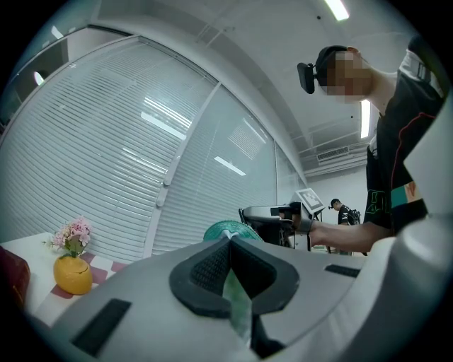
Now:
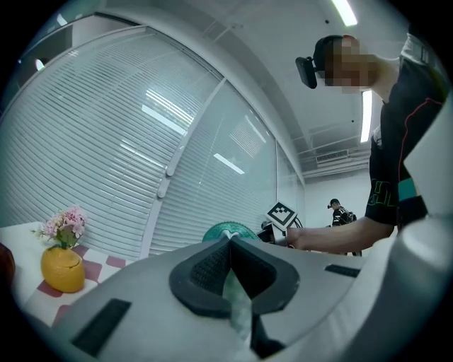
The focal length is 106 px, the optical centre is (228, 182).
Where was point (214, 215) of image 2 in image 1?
[214, 217]
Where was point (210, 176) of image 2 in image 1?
[209, 179]
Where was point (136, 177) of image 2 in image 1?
[138, 182]
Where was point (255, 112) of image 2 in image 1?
[253, 113]
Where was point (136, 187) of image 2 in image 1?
[139, 192]
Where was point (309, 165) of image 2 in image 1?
[310, 163]
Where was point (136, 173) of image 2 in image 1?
[138, 179]
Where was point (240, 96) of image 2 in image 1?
[237, 98]
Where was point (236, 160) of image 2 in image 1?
[236, 162]
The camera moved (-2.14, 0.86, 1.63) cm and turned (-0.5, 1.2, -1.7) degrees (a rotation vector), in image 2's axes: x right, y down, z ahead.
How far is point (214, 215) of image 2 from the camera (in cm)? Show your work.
Same point in image 1: (214, 217)
Lens distortion: small
With the camera's turn undone = (214, 217) rotated by (0.5, -1.2, 1.7) degrees = (211, 216)
Disparity in x = 211 - 214 = -3 px, too small to triangulate
Depth ≈ 56.8 cm
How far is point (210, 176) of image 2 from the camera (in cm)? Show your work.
Same point in image 1: (209, 179)
Lens distortion: small
With the camera's turn undone = (209, 179) rotated by (0.5, -1.2, 1.7) degrees = (207, 177)
Disparity in x = 207 - 210 = -3 px, too small to triangulate
Depth ≈ 59.8 cm
